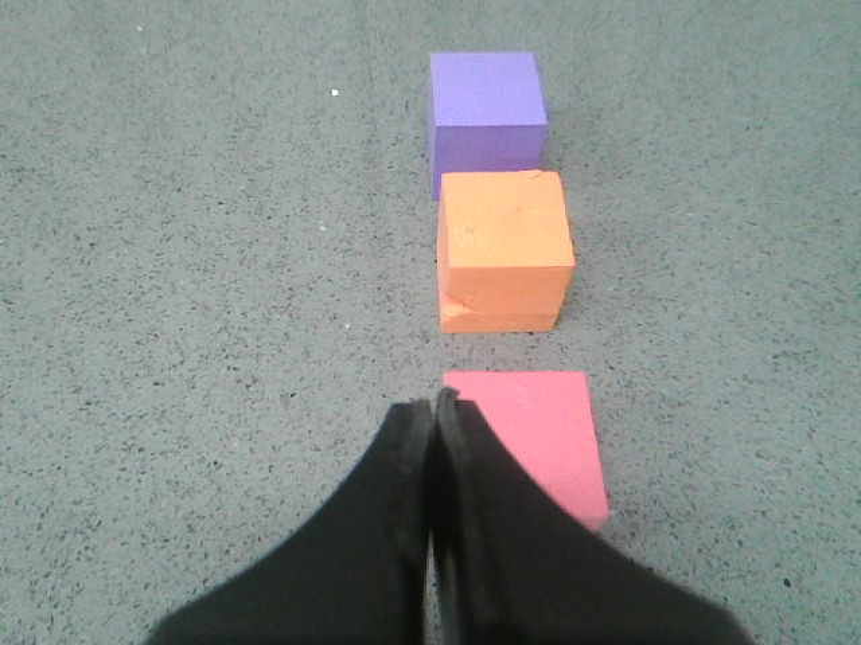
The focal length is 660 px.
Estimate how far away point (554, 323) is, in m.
0.344
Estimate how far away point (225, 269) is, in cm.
37.0
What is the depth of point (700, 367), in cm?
34.5
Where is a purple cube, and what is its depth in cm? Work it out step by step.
Pixel: (486, 101)
Edge pixels: (428, 126), (546, 126)
Span in pixels = 546 - 428 = 118 px
Physical span: about 6.4 cm
Depth = focal length * physical span / span in pixels = 660 * 6.4 / 118 = 35.8 cm
